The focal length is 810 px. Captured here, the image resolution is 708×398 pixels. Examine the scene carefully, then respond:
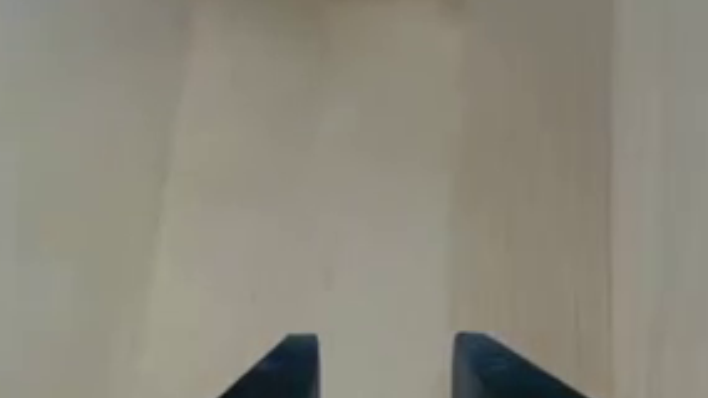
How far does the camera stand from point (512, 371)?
9.2 cm

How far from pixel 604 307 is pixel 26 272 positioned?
7.18 inches

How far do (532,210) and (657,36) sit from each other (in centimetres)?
6.8

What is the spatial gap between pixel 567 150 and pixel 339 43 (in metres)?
0.082

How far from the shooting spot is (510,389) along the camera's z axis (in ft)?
0.285

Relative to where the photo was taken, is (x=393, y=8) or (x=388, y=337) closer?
(x=388, y=337)

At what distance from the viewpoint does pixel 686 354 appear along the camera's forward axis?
0.226 metres

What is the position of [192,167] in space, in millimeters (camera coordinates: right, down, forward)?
(-54, -10, 264)

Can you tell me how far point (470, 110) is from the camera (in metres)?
0.258

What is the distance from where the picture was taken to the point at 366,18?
0.273 meters

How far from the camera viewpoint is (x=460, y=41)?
26.6cm

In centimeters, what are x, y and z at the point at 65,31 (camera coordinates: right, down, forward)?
(-10.6, -6.1, 28.8)

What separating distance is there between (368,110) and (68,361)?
126 millimetres

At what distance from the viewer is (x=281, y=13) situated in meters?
0.278

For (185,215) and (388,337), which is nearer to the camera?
(388,337)

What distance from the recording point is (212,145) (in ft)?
0.872

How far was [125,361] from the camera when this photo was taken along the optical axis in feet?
0.807

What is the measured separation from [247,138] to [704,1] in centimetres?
14.8

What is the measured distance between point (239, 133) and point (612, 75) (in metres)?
0.118

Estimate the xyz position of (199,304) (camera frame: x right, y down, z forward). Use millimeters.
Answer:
(-49, 33, 249)
